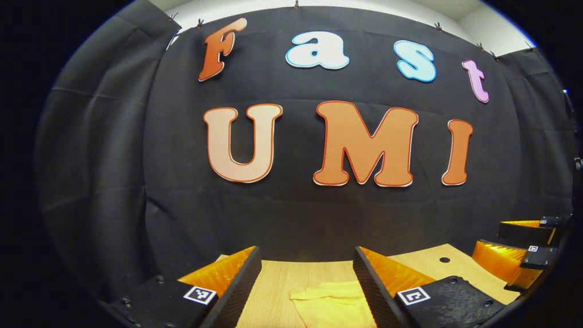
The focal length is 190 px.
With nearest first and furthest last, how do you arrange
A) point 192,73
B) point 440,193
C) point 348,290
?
point 348,290 < point 440,193 < point 192,73

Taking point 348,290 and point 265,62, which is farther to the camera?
point 265,62

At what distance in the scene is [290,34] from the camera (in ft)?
1.992

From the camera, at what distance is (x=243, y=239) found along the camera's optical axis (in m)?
0.718

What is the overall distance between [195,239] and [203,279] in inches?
30.06

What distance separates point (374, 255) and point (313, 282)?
608mm

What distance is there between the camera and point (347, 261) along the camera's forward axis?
0.688 meters

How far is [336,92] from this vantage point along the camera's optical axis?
0.616m

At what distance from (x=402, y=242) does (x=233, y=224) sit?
0.740m

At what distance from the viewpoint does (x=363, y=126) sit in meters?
0.601

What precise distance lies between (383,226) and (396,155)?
1.069 feet

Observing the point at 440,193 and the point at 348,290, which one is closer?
the point at 348,290

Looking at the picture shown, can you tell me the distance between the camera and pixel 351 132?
608mm

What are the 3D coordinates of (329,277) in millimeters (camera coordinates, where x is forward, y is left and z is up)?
(582, -140, -506)

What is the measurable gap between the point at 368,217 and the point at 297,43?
0.856m

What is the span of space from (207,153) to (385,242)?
2.858ft

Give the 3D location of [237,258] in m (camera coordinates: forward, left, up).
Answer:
(0.120, 0.043, -0.082)

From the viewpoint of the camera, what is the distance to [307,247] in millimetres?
693

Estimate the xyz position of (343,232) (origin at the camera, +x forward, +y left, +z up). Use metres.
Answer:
(0.668, -0.204, -0.311)

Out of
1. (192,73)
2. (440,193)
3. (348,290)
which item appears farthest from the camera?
(192,73)

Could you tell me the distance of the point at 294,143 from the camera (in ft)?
2.146

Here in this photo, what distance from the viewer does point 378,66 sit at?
1.902 ft

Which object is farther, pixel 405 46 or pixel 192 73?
pixel 192 73
